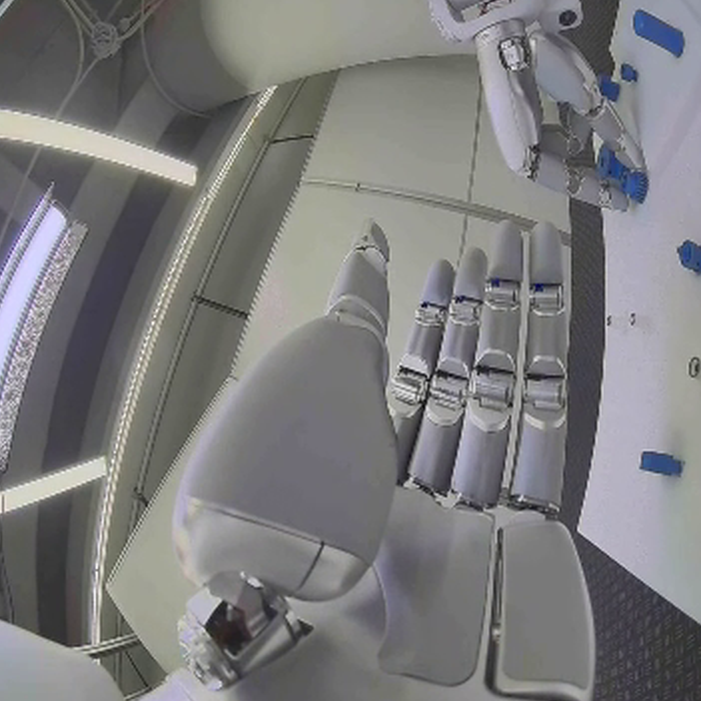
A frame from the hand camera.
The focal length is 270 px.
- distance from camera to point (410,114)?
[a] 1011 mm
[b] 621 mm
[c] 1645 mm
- [a] 1011 mm
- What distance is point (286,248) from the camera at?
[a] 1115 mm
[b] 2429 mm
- [a] 1115 mm
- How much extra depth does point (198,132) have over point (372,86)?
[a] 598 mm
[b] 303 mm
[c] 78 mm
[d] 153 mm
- [b] 303 mm
